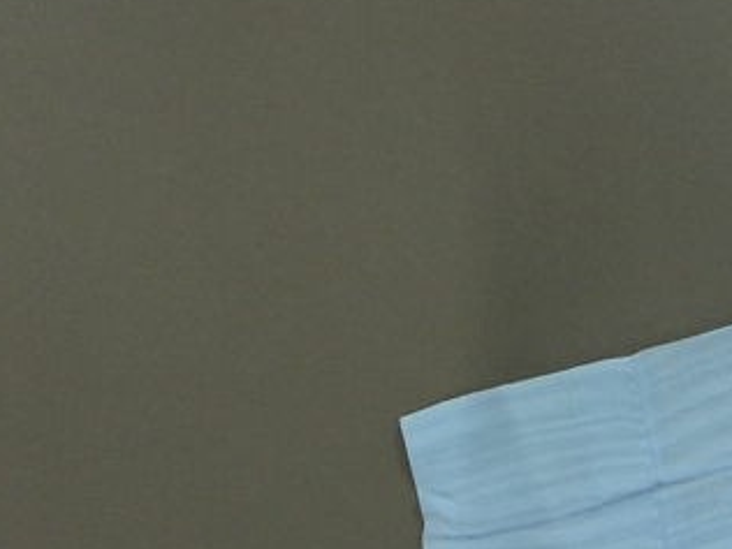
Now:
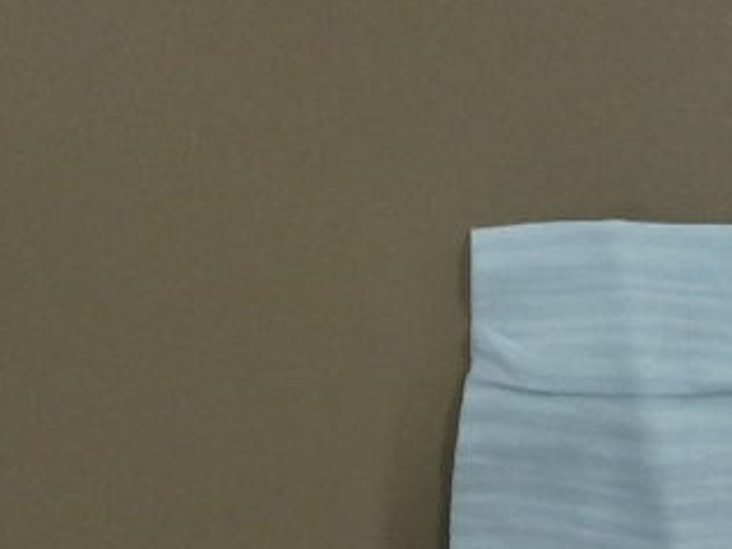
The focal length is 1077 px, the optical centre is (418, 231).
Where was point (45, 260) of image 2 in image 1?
[84, 528]
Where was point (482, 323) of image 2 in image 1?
[424, 490]
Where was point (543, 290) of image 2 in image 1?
[461, 453]
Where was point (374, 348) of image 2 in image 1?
[344, 531]
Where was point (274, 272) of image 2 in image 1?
[255, 492]
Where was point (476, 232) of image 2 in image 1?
[403, 420]
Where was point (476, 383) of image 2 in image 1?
[429, 539]
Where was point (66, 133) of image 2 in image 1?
[76, 427]
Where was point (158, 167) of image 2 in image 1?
[150, 435]
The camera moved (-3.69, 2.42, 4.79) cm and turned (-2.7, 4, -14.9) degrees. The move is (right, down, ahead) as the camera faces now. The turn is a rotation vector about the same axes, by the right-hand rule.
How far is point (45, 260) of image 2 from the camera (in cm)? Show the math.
Same point in image 1: (84, 528)
Lens distortion: small
Without the rotation = (84, 528) rotated by (2.7, -4, 14.9) degrees = (-56, 375)
Parallax in y = 375 - 260 = 115 px
Pixels from centre = 375 - 231 = 144 px
Depth = (focal length * move down - pixels from centre * move ahead) / parallax = (1077 * 2.42 - 144 * 4.79) / 115 = (2606.34 - 689.76) / 115 = 1916.58 / 115 = 16.7 cm
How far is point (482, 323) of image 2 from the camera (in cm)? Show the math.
Same point in image 1: (424, 490)
Lens distortion: small
Without the rotation = (424, 490) rotated by (2.7, -4, 14.9) degrees = (290, 422)
Parallax in x = 290 - 482 = -192 px
Pixels from centre = 290 - 418 = -128 px
Depth = (focal length * move right - pixels from centre * move ahead) / parallax = (1077 * (-3.69) - (-128) * 4.79) / (-192) = (-3974.13 - (-613.12)) / (-192) = -3361.01 / (-192) = 17.5 cm
